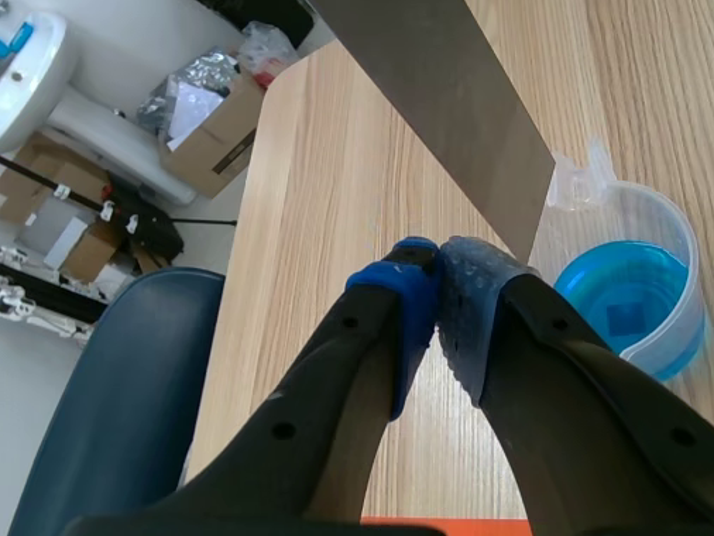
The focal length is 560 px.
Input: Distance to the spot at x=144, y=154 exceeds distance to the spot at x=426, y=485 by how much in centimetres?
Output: 185.3
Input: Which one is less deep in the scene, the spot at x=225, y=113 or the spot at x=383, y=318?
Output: spot at x=383, y=318
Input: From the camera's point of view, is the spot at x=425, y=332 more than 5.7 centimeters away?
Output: Yes
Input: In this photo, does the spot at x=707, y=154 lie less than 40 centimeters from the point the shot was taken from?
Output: Yes
